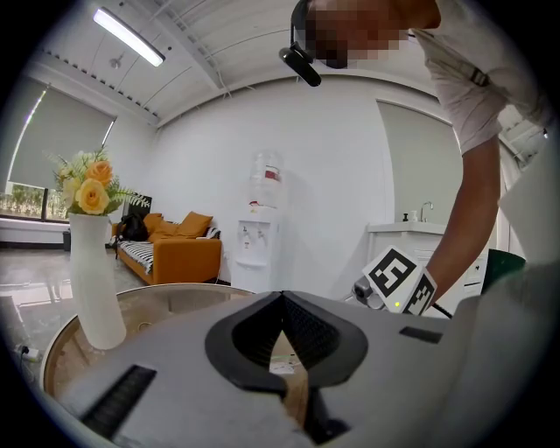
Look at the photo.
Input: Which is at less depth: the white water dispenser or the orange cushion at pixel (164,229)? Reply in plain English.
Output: It looks like the white water dispenser is nearer.
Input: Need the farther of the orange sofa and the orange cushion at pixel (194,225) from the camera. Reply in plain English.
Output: The orange cushion is the more distant one.
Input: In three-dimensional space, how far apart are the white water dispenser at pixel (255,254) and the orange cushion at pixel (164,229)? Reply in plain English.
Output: Roughly 1.418 m.
